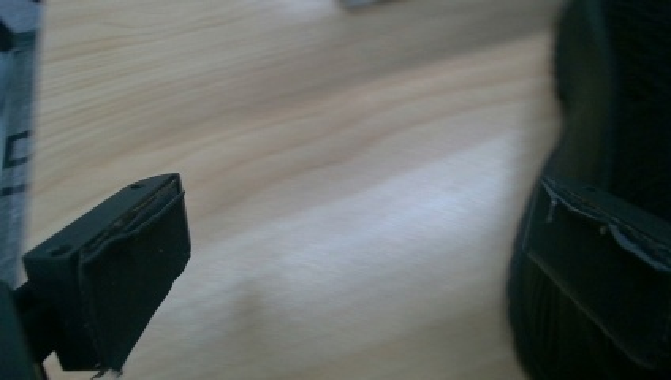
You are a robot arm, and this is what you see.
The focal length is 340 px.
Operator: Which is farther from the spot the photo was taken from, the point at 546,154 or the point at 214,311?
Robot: The point at 546,154
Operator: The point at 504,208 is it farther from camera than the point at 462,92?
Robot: No
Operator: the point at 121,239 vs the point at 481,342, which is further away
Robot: The point at 481,342
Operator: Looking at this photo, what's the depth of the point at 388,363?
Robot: Approx. 10.7 cm
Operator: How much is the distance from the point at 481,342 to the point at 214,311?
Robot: Approx. 8.8 cm
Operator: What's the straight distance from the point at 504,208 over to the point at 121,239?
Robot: Approx. 12.6 cm
